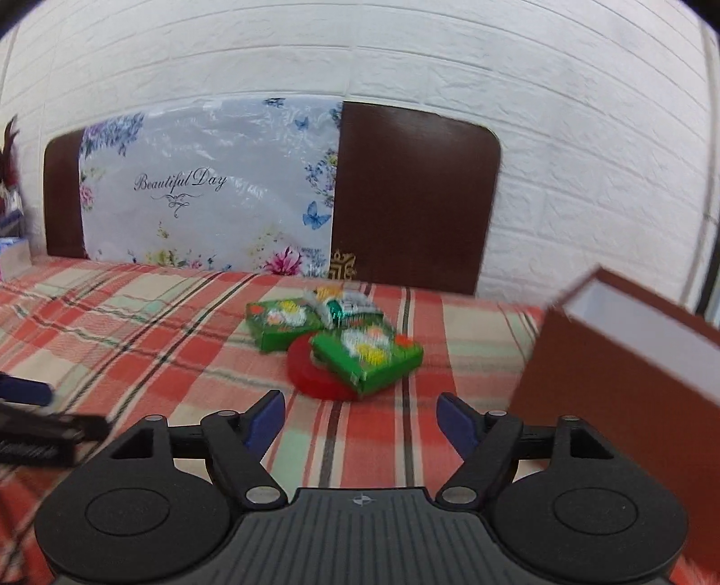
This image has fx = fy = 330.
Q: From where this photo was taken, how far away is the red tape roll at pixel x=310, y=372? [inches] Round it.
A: 9
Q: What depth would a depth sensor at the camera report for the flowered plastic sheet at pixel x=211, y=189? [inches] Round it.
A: 15
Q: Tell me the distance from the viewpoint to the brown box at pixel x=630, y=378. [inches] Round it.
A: 5
